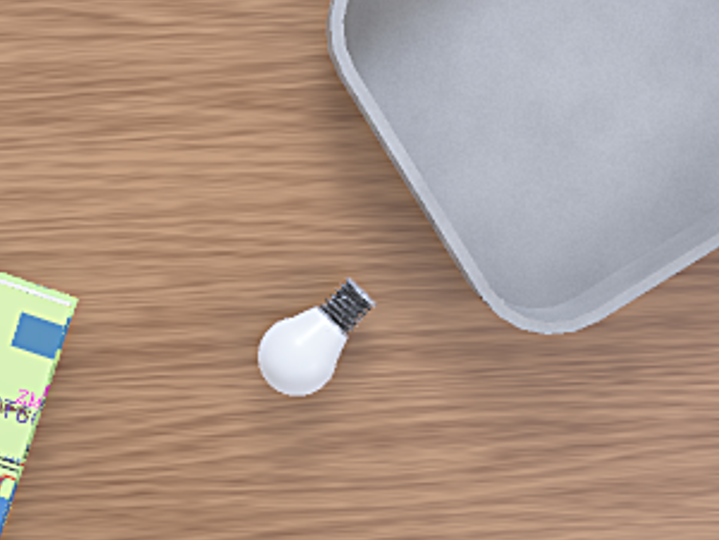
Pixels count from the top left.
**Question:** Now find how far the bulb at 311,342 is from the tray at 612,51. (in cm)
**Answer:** Roughly 13.1 cm.

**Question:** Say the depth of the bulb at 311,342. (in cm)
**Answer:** Roughly 39.2 cm.

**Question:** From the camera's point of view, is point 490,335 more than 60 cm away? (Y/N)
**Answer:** N.

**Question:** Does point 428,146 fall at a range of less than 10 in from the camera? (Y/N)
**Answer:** N.

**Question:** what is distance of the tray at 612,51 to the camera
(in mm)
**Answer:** Roughly 406 mm.

